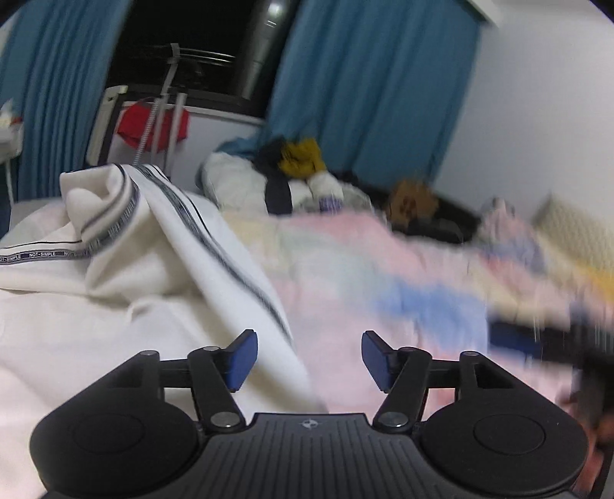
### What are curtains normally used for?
Covering windows and blocking light

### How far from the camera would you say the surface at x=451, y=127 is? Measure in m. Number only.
1.86

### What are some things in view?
Curtains, a window, a bed, white striped fabric, a black gripper

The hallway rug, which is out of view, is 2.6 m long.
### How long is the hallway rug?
The hallway rug is 2.6 m long.

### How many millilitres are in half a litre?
500 millilitres

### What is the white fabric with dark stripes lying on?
The bed

